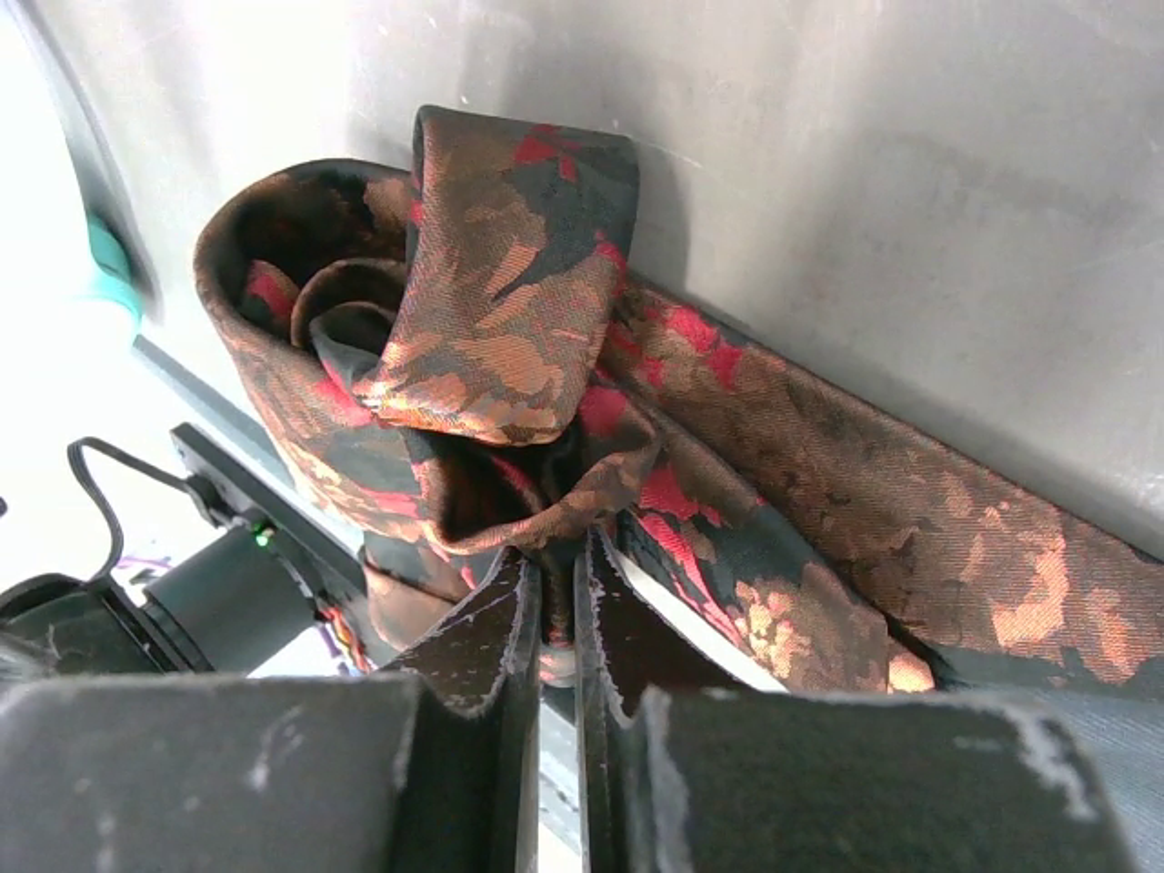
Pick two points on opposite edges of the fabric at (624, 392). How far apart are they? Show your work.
Physical size ≈ 14.4 cm
Edges: (196, 282), (1045, 500)
Apparent size = sqrt((1045 - 196)^2 + (500 - 282)^2) = 877 px
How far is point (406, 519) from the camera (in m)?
0.151
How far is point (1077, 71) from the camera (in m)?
0.074
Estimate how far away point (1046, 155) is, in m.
0.079
